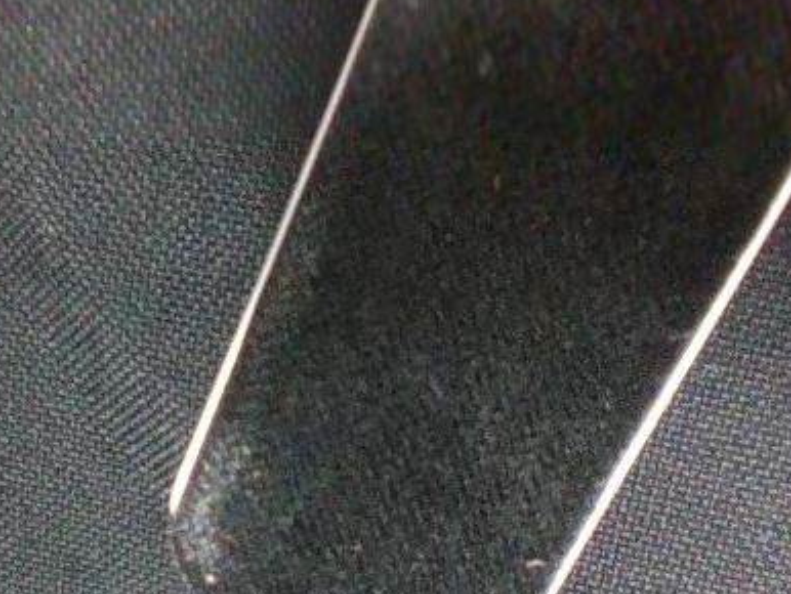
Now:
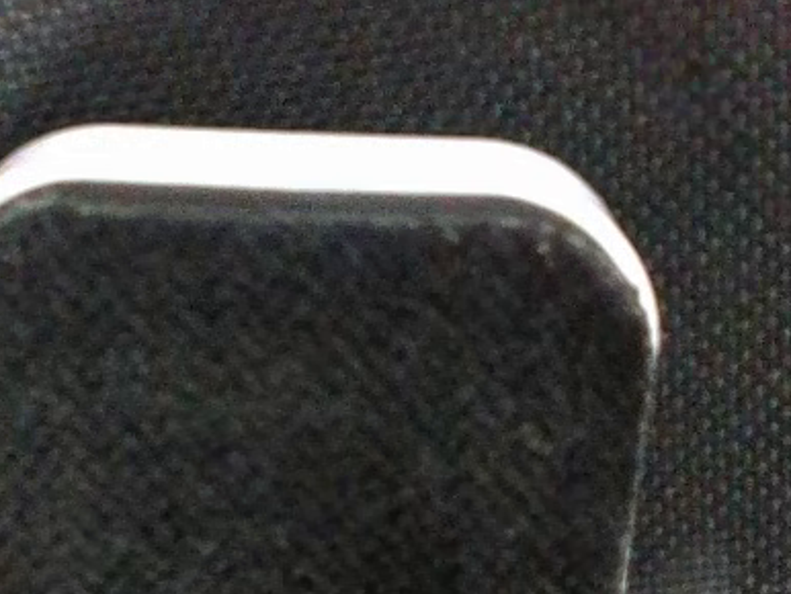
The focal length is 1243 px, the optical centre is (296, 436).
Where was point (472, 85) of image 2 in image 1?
out of view
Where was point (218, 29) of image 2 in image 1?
out of view
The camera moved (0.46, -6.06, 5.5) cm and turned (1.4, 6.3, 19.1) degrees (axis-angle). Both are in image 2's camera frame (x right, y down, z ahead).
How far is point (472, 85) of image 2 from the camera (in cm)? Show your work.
Match in image 1: out of view, so can't triangulate
Depth ≈ 11.3 cm
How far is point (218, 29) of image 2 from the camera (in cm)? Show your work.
Match in image 1: out of view, so can't triangulate
Depth ≈ 11.0 cm
